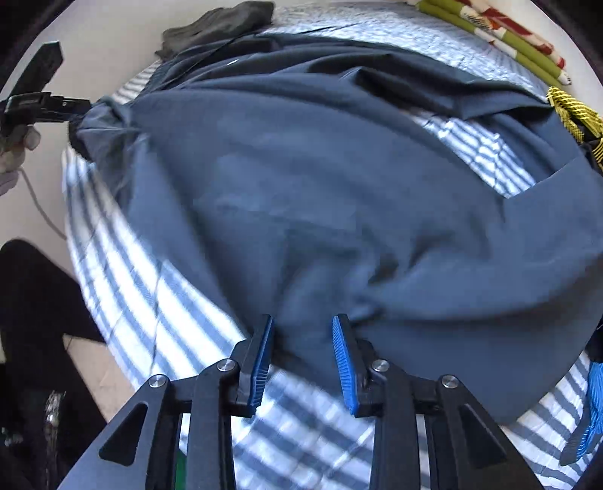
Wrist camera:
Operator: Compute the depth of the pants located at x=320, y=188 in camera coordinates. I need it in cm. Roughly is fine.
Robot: 12 cm.
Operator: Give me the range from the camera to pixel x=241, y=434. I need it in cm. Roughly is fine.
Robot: 11 cm.
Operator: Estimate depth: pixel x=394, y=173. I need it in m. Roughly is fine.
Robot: 0.12 m.
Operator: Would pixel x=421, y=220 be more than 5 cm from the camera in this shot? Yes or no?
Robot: Yes.
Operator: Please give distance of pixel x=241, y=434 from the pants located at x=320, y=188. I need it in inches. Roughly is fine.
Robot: 6 in.
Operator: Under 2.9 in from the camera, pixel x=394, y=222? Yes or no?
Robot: No.
